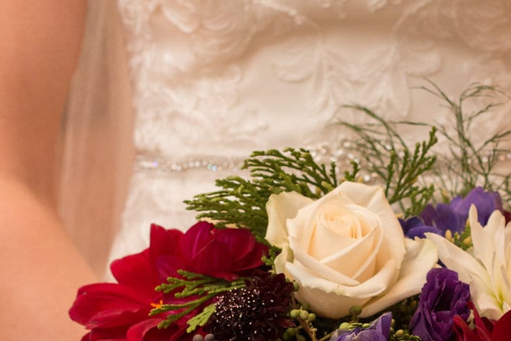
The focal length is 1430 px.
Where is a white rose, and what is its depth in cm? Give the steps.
Position in the image: (346, 249)
Endpoints: (268, 218), (422, 282)
Apparent size = sqrt((422 - 268)^2 + (282 - 218)^2) = 167 px
Real size ≈ 7.1 cm
Depth = focal length * real size / apparent size = 1430 * 7.1 / 167 = 60.8 cm
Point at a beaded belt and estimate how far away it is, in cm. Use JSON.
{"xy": [329, 157], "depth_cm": 87.5}
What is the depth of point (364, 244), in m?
0.594
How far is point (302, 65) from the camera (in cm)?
88.2
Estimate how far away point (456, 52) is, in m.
0.891
